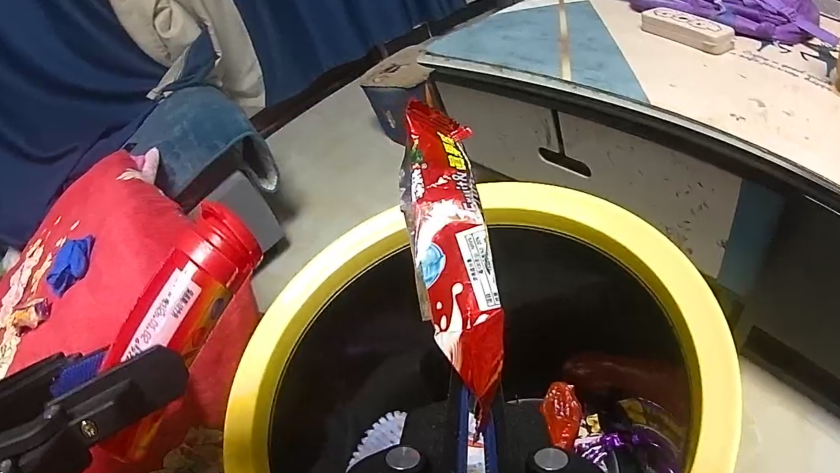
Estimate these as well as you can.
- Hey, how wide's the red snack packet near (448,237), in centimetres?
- 2.3 cm
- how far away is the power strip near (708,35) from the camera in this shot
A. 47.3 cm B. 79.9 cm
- A
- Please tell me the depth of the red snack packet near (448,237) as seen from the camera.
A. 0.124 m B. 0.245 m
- A
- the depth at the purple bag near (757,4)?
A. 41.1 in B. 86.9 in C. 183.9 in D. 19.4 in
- D
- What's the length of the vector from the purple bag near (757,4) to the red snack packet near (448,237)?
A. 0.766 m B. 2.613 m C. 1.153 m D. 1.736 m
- A
